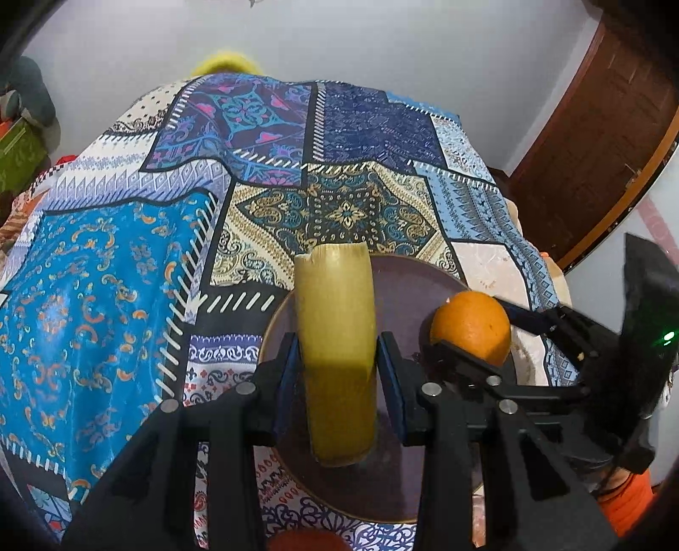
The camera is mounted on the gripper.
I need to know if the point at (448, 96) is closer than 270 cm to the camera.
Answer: yes
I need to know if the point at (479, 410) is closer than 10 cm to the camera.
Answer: yes
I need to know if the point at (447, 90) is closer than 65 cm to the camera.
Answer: no
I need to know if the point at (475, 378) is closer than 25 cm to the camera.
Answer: yes
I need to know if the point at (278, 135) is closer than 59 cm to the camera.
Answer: yes
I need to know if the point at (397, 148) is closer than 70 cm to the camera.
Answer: yes
